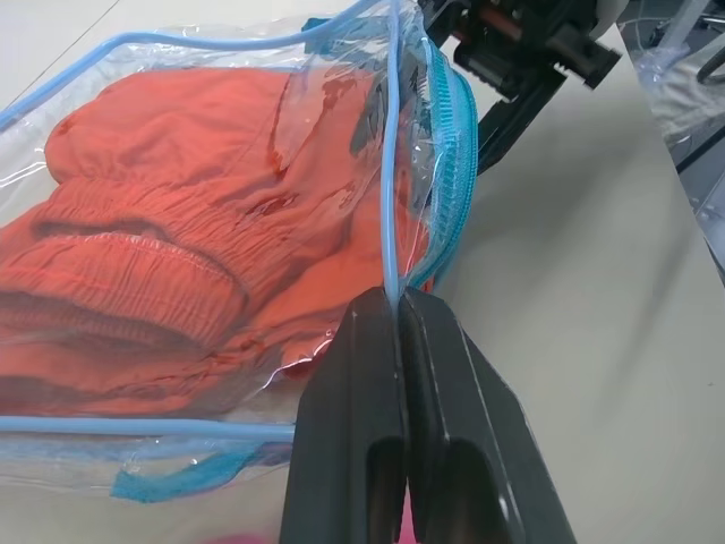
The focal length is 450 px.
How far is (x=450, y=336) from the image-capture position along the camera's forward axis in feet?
0.238

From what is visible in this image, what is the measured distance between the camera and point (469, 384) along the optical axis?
0.064 metres

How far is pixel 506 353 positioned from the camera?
19.1 centimetres

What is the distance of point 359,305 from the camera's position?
0.081 metres

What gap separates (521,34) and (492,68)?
0.017 metres

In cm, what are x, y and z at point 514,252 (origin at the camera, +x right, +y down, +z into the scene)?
(7.5, -1.1, 22.1)

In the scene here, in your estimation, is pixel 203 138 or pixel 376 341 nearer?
pixel 376 341

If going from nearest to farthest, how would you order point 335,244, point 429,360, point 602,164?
point 429,360, point 335,244, point 602,164

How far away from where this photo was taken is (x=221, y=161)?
20.2 centimetres

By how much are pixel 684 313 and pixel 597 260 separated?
0.143 ft

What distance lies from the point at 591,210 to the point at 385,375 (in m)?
0.216

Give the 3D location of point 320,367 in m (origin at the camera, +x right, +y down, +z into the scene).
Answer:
(-0.007, 0.015, 0.069)

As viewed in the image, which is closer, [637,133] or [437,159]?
[437,159]

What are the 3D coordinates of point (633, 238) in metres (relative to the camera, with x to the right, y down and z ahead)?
(0.139, -0.018, 0.227)

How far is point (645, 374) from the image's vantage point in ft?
0.604

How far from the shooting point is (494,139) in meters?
0.192

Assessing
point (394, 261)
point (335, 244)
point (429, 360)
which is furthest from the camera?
point (335, 244)

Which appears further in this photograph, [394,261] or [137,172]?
[137,172]

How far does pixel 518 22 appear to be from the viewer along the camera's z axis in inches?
6.83

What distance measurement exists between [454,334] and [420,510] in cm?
2.7

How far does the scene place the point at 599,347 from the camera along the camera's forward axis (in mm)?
192

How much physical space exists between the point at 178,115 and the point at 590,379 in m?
0.219

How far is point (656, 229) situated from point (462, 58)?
136 mm
